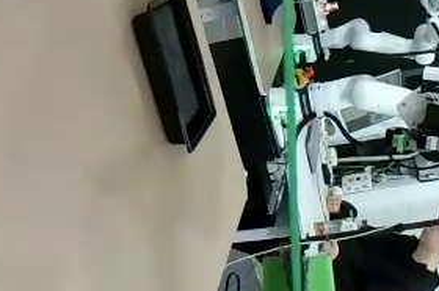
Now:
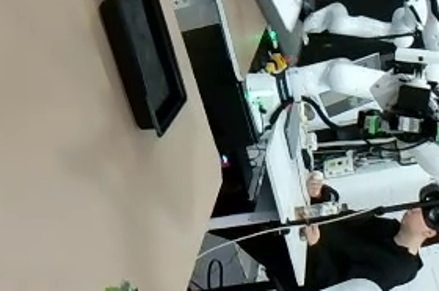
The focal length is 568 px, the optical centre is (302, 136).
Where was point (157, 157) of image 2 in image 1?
[187, 172]
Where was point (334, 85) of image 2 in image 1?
[357, 101]
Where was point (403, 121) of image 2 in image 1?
[431, 140]
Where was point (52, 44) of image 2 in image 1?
[85, 59]
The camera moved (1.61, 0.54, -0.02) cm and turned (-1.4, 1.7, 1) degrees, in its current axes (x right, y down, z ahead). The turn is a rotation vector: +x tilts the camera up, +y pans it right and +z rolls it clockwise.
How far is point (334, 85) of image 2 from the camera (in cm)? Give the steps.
Same point in image 1: (357, 101)
Lens distortion: small
Corrected for the turn = (357, 101) rotated by (1.4, -1.7, -1) degrees = (339, 86)
Shift in x = 339 - 334 = 5 px, too small to triangulate
Depth ≈ 191.7 cm
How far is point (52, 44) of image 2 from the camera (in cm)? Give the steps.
Same point in image 1: (85, 59)
Lens distortion: too large to triangulate
Depth ≈ 50.5 cm
